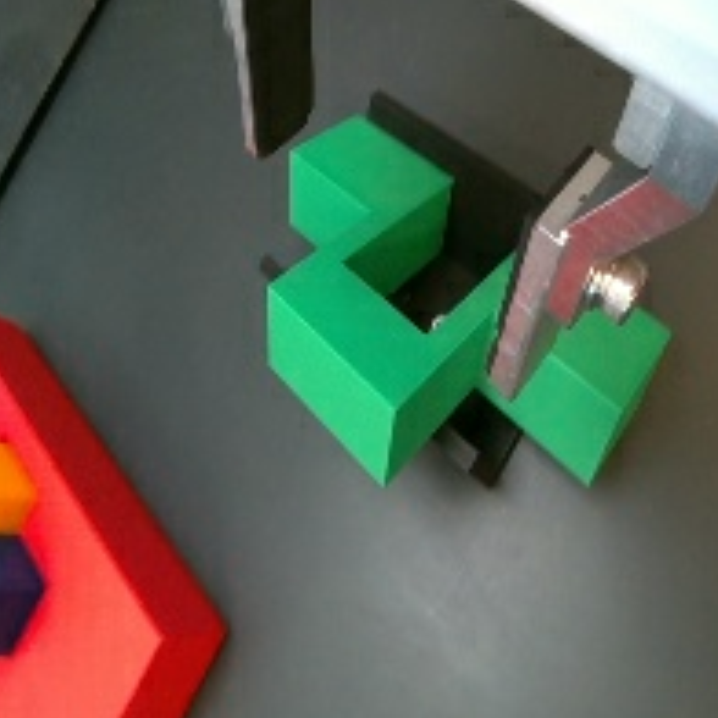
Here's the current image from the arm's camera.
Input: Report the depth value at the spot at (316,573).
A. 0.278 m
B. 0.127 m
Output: A
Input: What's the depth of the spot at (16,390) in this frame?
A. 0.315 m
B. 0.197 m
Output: A
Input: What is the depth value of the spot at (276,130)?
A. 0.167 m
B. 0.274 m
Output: A
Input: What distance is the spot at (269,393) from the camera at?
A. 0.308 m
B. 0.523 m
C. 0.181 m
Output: A
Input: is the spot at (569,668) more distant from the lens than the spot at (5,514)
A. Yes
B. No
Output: B
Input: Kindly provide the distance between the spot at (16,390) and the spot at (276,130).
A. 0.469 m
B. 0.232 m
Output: B
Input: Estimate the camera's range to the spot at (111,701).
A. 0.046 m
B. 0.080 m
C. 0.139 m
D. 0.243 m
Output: D
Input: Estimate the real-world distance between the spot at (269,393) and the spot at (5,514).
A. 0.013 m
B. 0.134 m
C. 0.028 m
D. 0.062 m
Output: B
